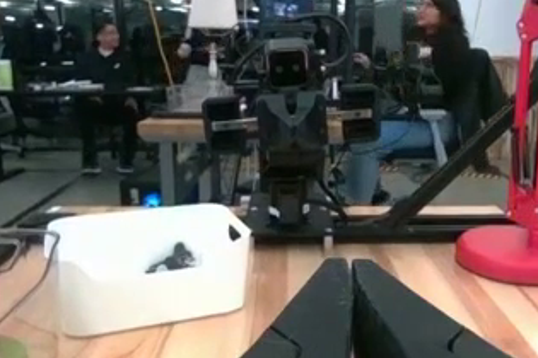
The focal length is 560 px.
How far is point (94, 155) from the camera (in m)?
4.470
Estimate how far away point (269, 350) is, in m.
0.068
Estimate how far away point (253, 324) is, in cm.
54.5
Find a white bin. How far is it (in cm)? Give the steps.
Position in the image: (116, 299)
Edges: (58, 279), (248, 254)
Size in the image = √((248 - 58)² + (279 - 254)²) = 192 px
Physical size ≈ 17.7 cm
Depth = focal length × physical size / size in the image = 560 × 17.7 / 192 = 51.6 cm
